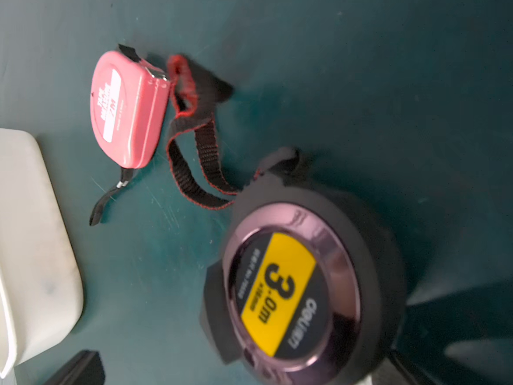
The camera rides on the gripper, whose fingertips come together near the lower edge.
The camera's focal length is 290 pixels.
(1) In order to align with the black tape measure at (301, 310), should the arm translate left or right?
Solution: Right
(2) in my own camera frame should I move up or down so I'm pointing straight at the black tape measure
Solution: Up
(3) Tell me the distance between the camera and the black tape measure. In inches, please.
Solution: 3.3 inches
